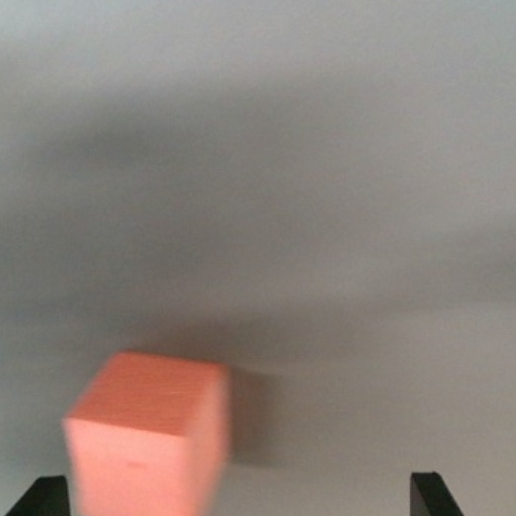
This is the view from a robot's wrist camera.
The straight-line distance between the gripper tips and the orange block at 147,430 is 99 mm.
